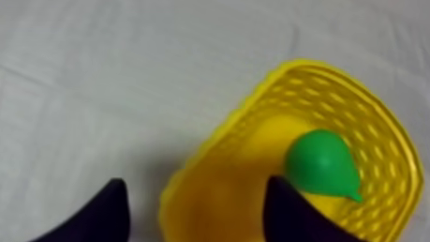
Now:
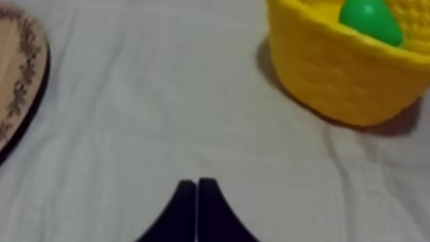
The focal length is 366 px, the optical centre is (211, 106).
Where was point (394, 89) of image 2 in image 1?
out of view
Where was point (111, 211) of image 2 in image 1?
out of view
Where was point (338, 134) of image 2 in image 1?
out of view
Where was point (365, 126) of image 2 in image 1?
out of view
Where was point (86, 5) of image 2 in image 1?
[15, 72]
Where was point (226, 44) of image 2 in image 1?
[144, 167]
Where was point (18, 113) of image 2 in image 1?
out of view
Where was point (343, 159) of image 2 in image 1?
out of view
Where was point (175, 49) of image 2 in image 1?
[91, 164]
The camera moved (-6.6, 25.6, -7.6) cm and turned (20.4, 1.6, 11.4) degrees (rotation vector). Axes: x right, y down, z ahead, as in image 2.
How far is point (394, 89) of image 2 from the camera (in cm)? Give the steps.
Match in image 1: out of view, so can't triangulate
Estimated depth ≈ 26.5 cm
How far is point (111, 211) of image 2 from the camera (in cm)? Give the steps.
Match in image 1: out of view, so can't triangulate
Estimated depth ≈ 25.8 cm
